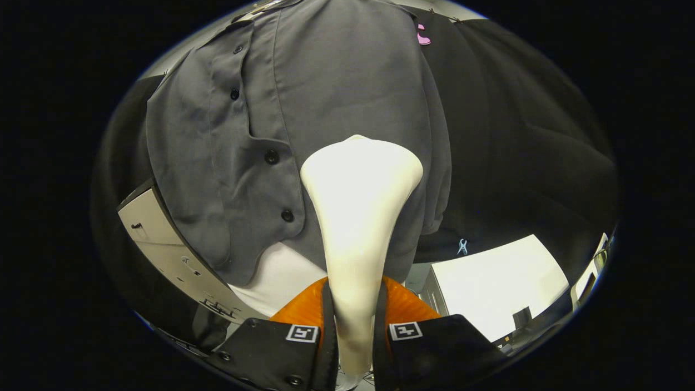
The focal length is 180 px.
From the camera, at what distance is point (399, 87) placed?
15.7cm

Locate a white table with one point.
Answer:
[494, 286]

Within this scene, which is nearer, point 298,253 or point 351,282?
point 351,282

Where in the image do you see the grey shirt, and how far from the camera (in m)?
(338, 97), 0.163 m

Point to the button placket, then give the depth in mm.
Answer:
(261,135), 178 mm

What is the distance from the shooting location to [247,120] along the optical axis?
169 mm

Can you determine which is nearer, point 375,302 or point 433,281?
point 375,302

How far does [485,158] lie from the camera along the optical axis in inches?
29.30

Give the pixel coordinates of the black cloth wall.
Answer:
(522,135)

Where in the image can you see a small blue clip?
(462, 246)

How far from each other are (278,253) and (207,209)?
0.128 meters

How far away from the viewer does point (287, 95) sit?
16.8cm

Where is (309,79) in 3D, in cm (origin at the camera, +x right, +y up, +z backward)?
(-4.4, 15.0, -15.8)

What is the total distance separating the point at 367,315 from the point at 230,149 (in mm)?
242

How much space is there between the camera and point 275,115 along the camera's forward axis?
0.582 ft

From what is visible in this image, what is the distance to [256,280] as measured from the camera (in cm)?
22.2

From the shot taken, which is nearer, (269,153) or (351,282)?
(351,282)

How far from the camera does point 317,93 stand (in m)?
0.163

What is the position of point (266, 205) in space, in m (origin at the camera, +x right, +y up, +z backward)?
(-0.101, -0.014, -0.206)

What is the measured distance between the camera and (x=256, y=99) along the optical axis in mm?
167

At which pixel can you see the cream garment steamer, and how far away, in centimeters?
(358,219), 12.1 centimeters

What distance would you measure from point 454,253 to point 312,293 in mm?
1362

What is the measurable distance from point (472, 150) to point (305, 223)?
0.955 metres
